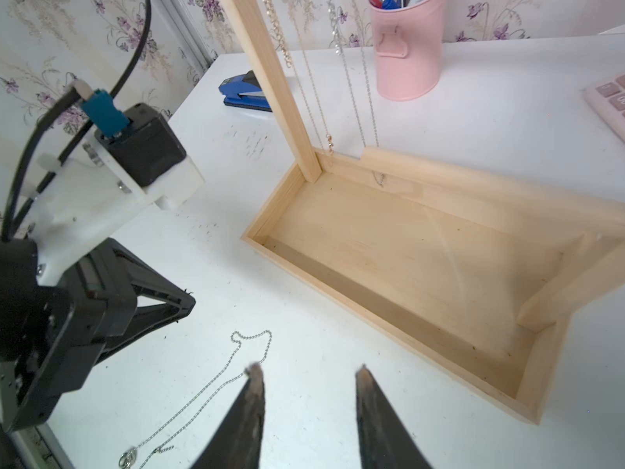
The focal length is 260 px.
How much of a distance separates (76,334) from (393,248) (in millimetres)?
267

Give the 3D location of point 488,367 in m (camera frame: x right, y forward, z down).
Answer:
(0.146, 0.225, 0.103)

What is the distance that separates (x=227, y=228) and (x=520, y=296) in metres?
0.35

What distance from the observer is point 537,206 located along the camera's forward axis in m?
0.14

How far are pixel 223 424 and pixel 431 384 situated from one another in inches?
8.61

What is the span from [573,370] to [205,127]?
0.60 meters

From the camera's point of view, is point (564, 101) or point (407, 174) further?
point (564, 101)

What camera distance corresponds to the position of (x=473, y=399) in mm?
220

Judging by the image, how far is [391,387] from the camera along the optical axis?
9.42 inches

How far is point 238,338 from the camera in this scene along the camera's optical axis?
301 millimetres

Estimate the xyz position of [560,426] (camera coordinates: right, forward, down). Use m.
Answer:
(0.181, 0.199, 0.132)

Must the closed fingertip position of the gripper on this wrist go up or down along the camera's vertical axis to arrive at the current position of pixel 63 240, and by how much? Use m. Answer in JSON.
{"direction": "up", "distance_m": 0.047}

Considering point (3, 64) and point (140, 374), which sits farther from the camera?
point (3, 64)

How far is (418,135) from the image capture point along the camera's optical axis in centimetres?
35.8

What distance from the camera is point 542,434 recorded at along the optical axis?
0.20 metres

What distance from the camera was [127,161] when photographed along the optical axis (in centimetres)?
13.0

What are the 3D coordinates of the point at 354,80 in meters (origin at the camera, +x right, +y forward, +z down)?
(0.071, 0.449, -0.245)

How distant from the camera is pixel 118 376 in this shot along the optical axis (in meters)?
0.32

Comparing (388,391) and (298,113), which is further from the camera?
(298,113)

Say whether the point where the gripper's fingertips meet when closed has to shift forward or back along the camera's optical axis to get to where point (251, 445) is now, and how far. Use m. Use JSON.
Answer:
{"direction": "back", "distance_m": 0.018}

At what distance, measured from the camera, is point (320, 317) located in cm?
28.5

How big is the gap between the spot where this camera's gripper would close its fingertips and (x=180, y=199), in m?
0.12

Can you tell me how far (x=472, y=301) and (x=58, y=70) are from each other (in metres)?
0.74

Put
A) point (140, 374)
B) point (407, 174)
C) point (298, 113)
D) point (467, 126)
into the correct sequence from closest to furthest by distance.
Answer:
point (407, 174) < point (298, 113) < point (140, 374) < point (467, 126)

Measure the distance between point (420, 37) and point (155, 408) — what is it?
0.51 metres

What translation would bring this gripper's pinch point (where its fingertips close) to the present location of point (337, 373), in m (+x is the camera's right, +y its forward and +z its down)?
(0.026, 0.161, 0.075)

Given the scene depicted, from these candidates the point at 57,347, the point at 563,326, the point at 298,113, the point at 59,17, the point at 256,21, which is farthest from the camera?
the point at 59,17
